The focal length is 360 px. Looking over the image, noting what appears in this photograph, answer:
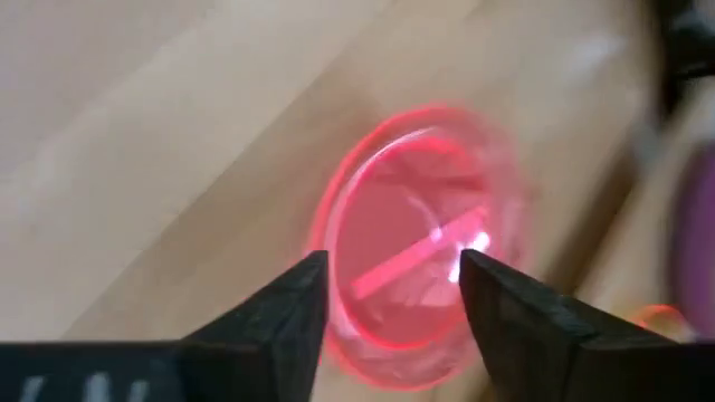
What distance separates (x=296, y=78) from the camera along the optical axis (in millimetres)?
156

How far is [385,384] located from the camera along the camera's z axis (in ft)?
0.676

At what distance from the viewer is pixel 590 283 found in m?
0.247

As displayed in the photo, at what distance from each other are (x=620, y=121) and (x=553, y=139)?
0.110 meters

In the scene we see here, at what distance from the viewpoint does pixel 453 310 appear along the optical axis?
0.228 meters

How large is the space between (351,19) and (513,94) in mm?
126

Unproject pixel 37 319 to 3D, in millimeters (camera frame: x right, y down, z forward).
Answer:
(-107, 38, 118)

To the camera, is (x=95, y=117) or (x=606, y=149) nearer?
(x=95, y=117)

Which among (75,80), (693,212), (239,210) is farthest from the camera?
(693,212)

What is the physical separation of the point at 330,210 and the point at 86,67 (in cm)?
10.5

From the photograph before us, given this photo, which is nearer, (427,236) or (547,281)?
(427,236)

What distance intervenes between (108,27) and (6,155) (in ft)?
0.168

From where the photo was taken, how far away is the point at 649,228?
0.896 feet

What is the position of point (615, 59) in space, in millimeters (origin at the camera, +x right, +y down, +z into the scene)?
(215, -123, 303)

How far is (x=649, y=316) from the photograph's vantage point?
0.268m

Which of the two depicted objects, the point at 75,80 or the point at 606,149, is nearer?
the point at 75,80

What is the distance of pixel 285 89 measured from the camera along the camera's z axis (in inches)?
6.06

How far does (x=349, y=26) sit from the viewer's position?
166 millimetres

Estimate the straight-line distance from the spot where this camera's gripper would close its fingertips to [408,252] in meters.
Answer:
0.094

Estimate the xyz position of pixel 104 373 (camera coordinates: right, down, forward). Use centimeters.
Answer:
(-2.5, 1.7, 3.5)

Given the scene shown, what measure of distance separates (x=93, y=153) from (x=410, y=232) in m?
0.146

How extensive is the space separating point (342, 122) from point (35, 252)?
0.124m

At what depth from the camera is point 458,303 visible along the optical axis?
0.753 feet

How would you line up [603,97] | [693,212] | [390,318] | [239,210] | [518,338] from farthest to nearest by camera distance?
[603,97] > [693,212] > [390,318] > [239,210] > [518,338]

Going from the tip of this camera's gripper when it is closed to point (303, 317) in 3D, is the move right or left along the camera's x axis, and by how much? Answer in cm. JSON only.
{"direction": "left", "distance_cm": 2.2}

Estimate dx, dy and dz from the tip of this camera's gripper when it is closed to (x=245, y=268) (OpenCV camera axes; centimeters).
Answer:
(-5.9, 0.8, 4.5)

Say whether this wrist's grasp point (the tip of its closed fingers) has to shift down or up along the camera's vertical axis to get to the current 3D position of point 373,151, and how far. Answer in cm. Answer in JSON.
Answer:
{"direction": "up", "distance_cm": 4.6}
